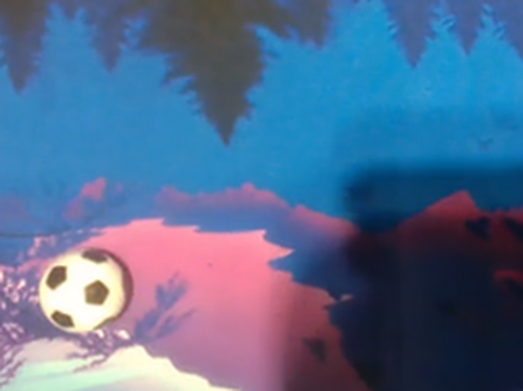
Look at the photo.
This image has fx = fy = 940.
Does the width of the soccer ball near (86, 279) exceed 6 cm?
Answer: Nope.
